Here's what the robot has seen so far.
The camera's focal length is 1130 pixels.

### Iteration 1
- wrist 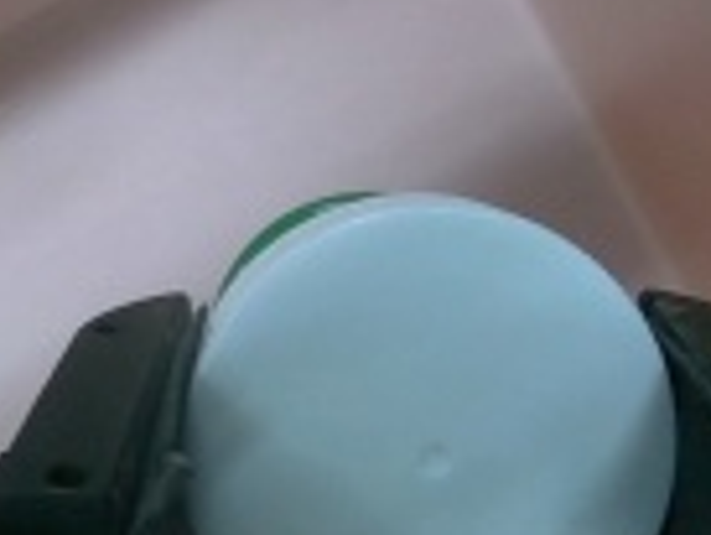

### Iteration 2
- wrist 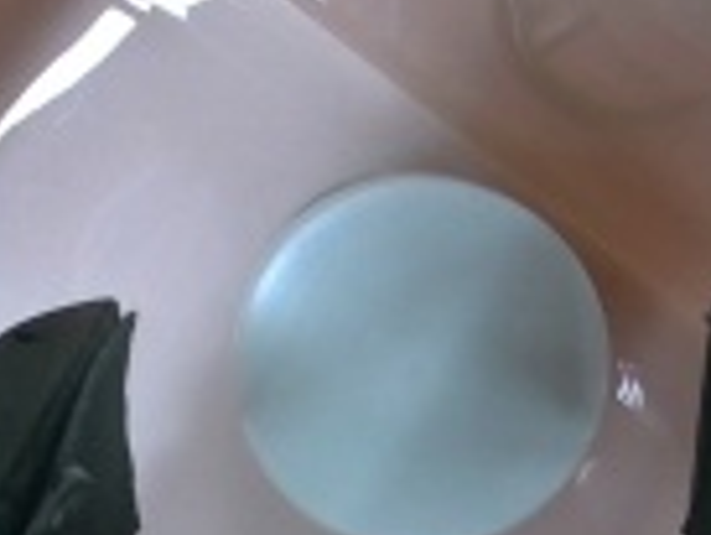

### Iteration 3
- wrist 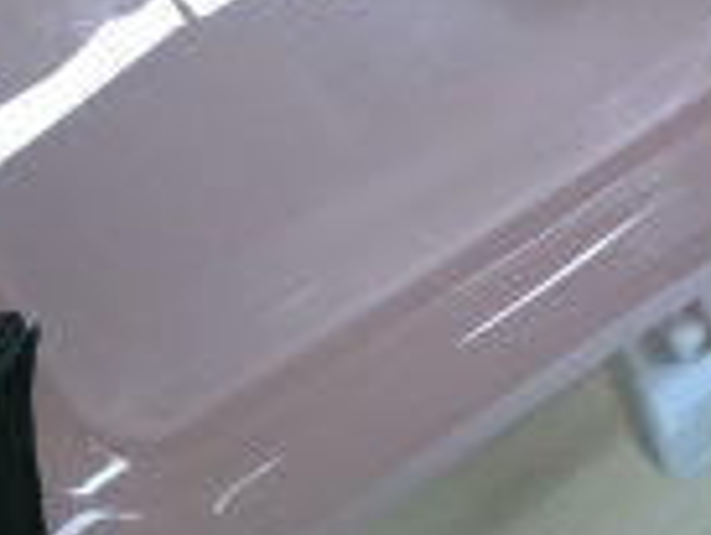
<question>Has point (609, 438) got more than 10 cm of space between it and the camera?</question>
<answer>Yes.</answer>
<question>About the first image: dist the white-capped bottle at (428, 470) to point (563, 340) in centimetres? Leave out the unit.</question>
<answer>1.5</answer>
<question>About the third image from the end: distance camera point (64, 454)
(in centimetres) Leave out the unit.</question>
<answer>7.6</answer>
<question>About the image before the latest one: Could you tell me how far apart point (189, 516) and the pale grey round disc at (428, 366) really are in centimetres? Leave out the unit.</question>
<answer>4.5</answer>
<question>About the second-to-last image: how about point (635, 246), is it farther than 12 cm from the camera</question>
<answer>Yes.</answer>
